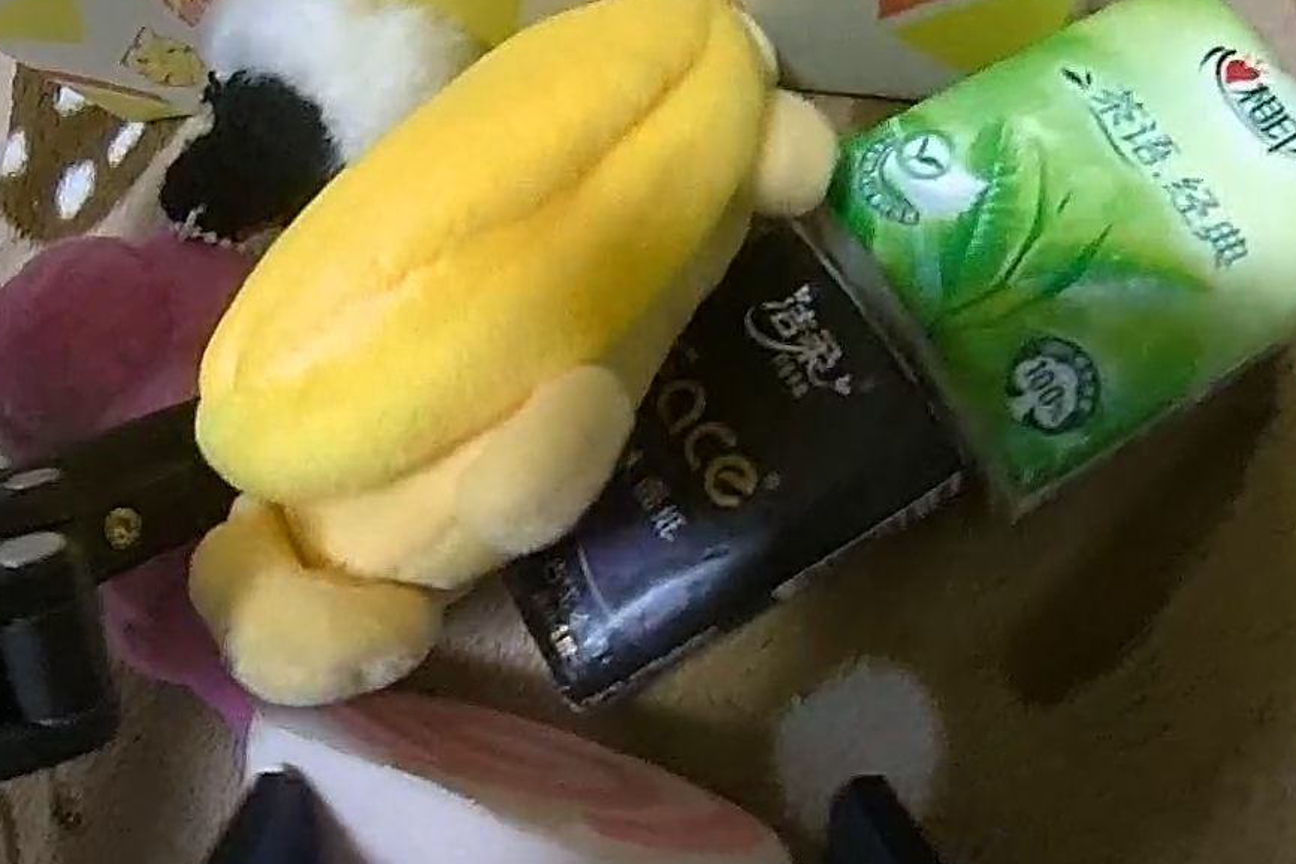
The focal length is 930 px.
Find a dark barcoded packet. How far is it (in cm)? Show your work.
Pixel: (787, 432)
Edge pixels: (508, 578), (886, 342)
Span in pixels = √((886 - 508)² + (578 - 342)²) = 446 px
Actual span ≈ 6.1 cm
Distance from the camera = focal length · actual span / span in pixels = 930 · 6.1 / 446 = 12.7 cm
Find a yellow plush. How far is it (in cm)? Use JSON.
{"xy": [429, 371], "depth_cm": 9.0}
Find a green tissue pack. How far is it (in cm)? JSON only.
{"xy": [1127, 210], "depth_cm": 9.4}
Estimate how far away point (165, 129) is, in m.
0.22
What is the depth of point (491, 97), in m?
0.10
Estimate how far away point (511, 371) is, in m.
0.09
